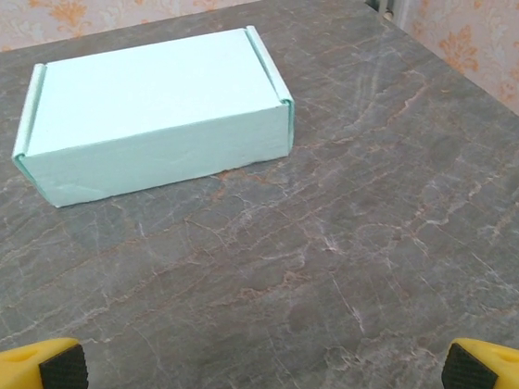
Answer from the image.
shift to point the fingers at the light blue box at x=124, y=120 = 7.8 centimeters to the left, 3.4 centimeters up.
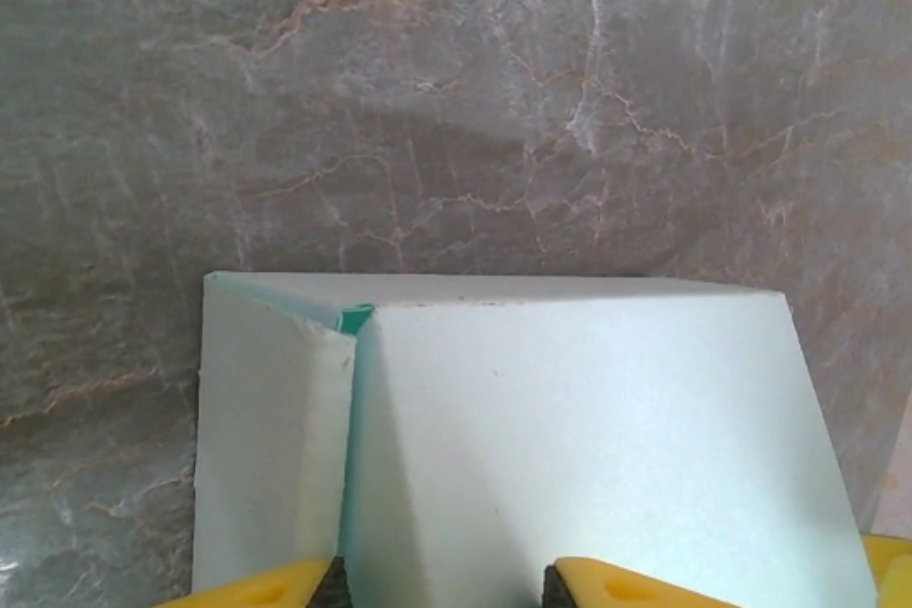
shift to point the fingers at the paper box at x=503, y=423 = 0.9 centimeters to the right, 1.8 centimeters up.
